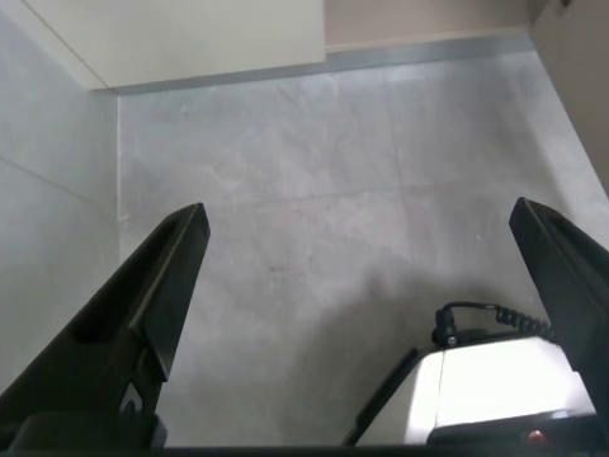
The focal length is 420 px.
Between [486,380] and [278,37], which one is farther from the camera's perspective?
[278,37]

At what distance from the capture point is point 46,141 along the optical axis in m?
0.628

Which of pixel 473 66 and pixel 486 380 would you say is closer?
pixel 486 380

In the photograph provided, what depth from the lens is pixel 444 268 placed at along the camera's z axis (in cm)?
73.4

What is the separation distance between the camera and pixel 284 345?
2.376ft

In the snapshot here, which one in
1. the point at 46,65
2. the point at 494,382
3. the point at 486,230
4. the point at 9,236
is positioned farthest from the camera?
the point at 486,230

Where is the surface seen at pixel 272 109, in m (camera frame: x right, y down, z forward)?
(-0.065, -0.239, 0.839)

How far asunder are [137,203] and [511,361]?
691mm

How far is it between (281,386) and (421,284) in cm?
30.5

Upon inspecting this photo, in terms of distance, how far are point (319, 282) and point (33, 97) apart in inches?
20.59

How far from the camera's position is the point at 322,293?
74.2 cm

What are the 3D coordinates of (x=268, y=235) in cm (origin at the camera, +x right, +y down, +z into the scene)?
(-6.7, 1.3, 77.9)

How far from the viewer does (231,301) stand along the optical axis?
2.466 ft

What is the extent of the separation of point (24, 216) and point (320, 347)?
0.484m

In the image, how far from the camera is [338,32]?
65.5cm

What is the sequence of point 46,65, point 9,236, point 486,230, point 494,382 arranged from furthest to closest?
1. point 486,230
2. point 46,65
3. point 9,236
4. point 494,382

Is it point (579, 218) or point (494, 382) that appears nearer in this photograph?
point (494, 382)

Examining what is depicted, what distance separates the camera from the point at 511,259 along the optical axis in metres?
0.725

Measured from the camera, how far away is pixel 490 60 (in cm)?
83.0

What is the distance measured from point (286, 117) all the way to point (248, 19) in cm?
24.1

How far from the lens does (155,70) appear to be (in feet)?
2.320

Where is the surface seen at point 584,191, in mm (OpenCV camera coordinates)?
(534, -72, 746)

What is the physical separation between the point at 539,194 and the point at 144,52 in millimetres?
736
